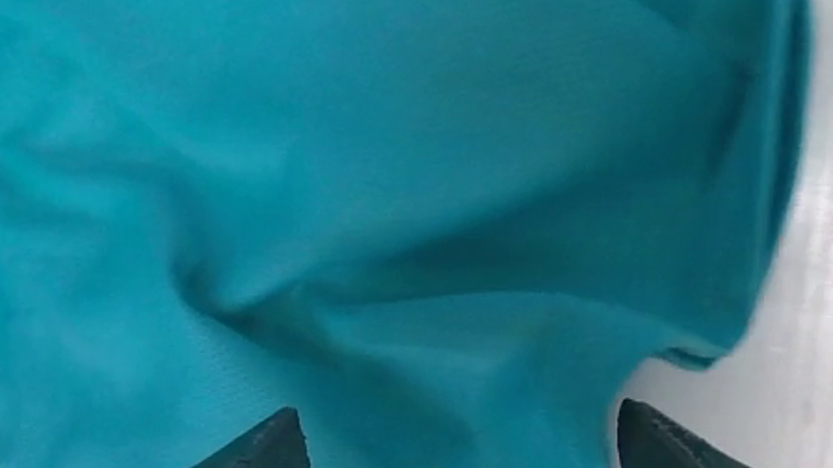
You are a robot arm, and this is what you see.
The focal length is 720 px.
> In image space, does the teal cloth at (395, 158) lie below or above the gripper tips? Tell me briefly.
In the camera image, the teal cloth at (395, 158) is above the gripper tips.
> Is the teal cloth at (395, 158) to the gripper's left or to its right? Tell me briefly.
Looks like left.
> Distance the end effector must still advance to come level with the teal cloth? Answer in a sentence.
I'd say 4.9cm.
